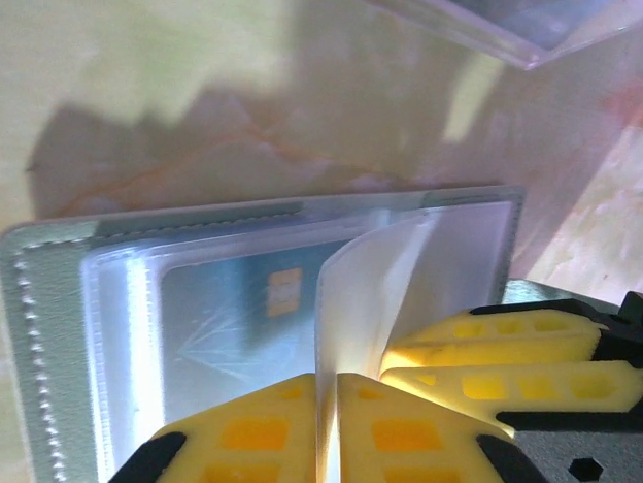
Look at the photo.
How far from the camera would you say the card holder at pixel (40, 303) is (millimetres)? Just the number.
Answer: 72
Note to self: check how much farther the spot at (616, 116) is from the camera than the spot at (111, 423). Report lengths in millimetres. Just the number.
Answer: 108
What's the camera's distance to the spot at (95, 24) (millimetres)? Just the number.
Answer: 65
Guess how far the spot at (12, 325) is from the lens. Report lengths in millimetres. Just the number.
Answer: 71
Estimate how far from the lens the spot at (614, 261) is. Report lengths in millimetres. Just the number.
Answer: 265
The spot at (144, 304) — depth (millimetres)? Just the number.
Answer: 82
